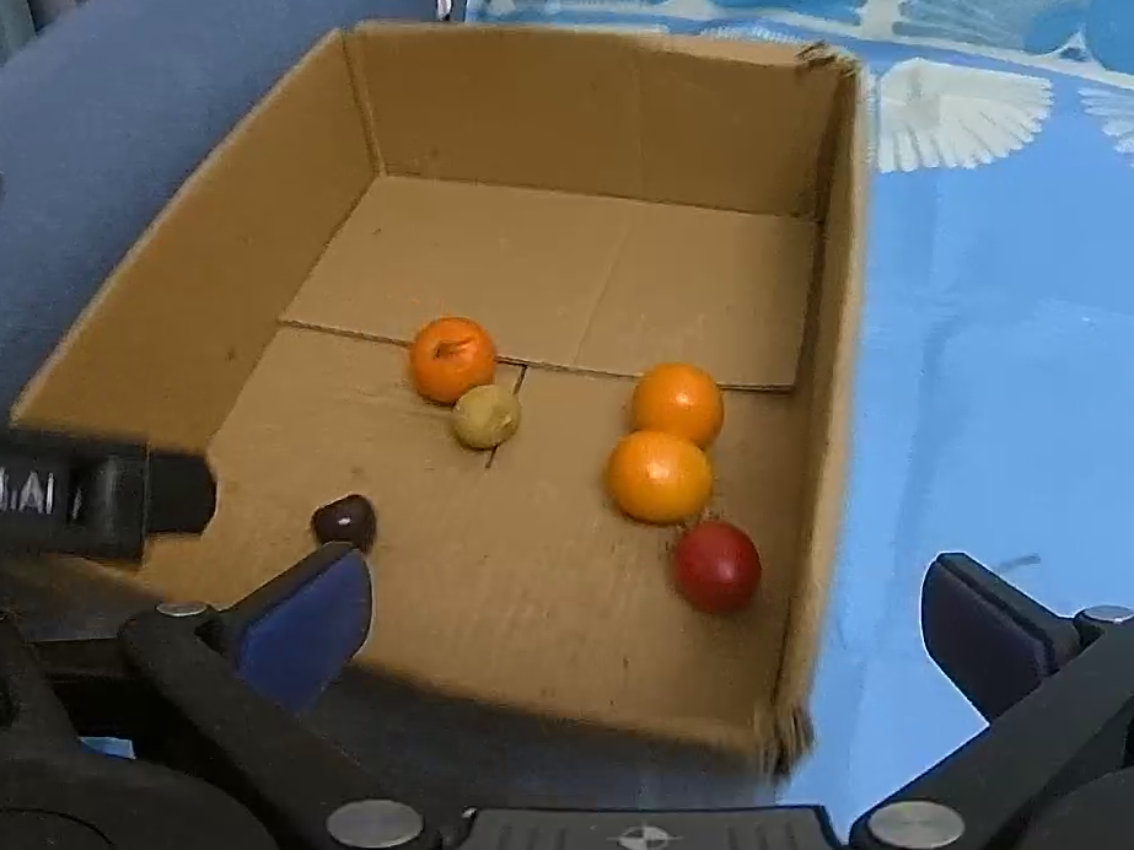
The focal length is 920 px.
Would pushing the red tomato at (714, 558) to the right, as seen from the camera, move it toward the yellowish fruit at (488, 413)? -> no
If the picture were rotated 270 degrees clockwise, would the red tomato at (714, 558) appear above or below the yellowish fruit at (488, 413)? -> above
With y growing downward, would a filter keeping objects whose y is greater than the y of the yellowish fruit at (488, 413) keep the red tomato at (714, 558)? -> yes
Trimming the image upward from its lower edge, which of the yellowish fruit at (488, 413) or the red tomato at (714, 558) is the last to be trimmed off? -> the yellowish fruit
